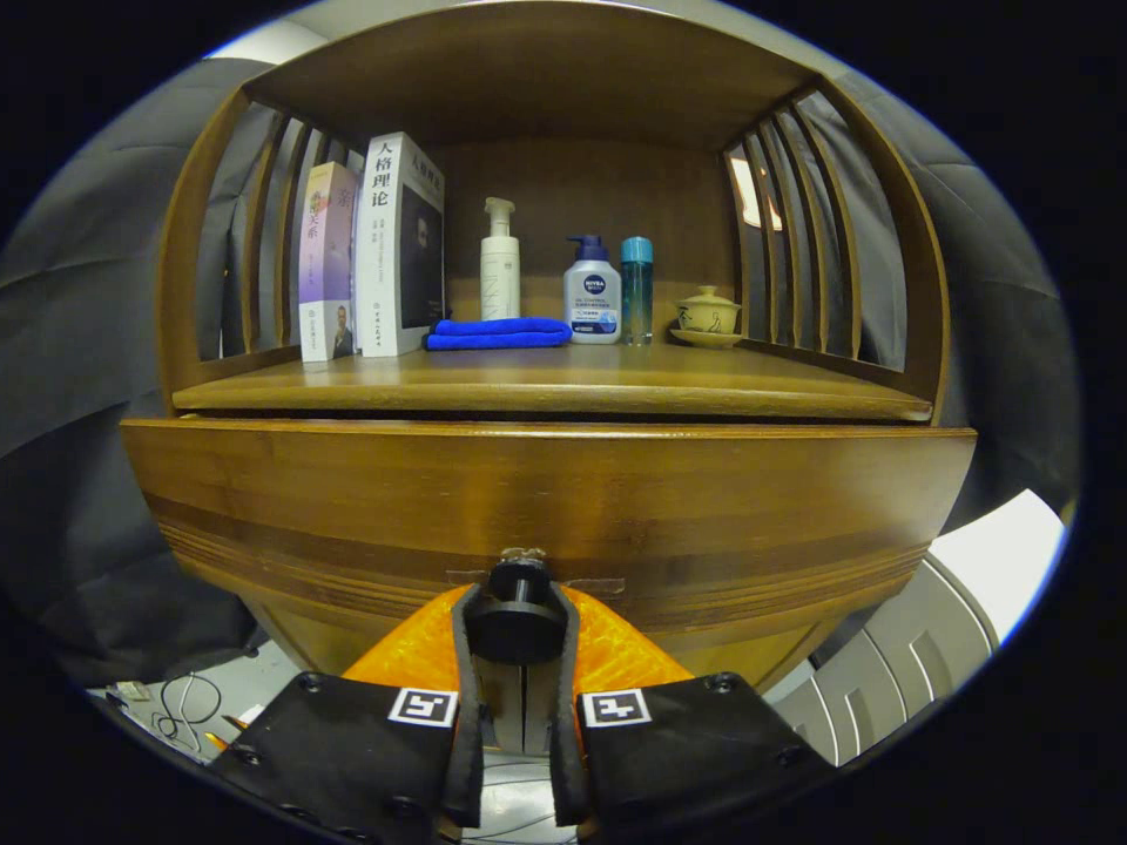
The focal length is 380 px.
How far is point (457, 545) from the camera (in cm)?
15.3
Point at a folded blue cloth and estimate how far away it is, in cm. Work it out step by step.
Location: (498, 333)
Edge pixels: (428, 335), (571, 331)
Apparent span = √((571 − 428)² + (335 − 331)²) = 143 px
True span ≈ 13.3 cm
Depth = focal length × true span / apparent span = 380 × 13.3 / 143 = 35.3 cm
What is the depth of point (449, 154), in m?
0.40
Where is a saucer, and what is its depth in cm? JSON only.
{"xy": [707, 338], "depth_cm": 38.6}
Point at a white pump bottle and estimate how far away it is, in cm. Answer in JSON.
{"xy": [499, 265], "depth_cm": 36.6}
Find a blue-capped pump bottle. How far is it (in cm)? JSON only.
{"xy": [592, 292], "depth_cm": 36.7}
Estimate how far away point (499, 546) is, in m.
0.15
